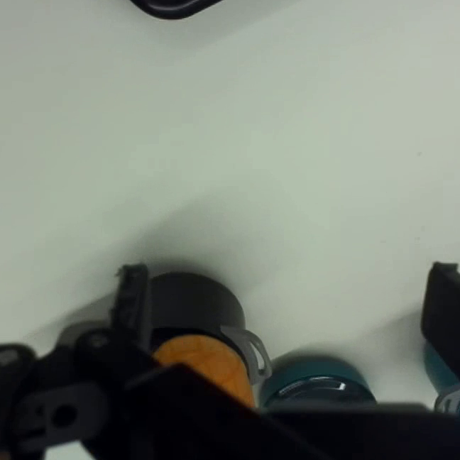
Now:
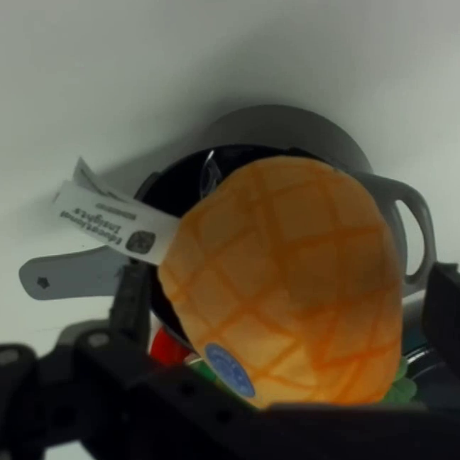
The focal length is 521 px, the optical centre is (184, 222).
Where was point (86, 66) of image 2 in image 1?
[54, 253]
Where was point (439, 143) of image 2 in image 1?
[271, 274]
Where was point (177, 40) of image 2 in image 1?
[110, 235]
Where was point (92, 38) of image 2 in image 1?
[56, 238]
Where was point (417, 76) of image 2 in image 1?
[253, 243]
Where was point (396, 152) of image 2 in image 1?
[248, 282]
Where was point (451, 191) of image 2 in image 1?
[282, 298]
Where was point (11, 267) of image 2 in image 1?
hidden
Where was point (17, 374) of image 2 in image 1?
on the gripper
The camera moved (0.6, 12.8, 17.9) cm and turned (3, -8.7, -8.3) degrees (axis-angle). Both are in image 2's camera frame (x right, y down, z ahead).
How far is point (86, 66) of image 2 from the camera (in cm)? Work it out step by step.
In image 1: (54, 253)
Lens distortion: small
Without the rotation = (54, 253) rotated by (-3, 8.7, 8.3) degrees = (130, 266)
Parallax in y = 266 - 66 = 200 px
Pixels from centre = 266 - 222 = 44 px
Depth = (focal length · move down - pixels from centre · move ahead) / parallax = (521 · 12.8 - 44 · 17.9) / 200 = (6668.8 - 787.6) / 200 = 5881.2 / 200 = 29.4 cm
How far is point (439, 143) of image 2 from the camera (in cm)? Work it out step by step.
In image 1: (271, 274)
Lens distortion: small
Without the rotation = (271, 274) rotated by (-3, 8.7, 8.3) degrees = (345, 323)
Parallax in y = 323 - 143 = 180 px
Pixels from centre = 323 - 222 = 101 px
Depth = (focal length · move down - pixels from centre · move ahead) / parallax = (521 · 12.8 - 101 · 17.9) / 180 = (6668.8 - 1807.9) / 180 = 4860.9 / 180 = 27.0 cm
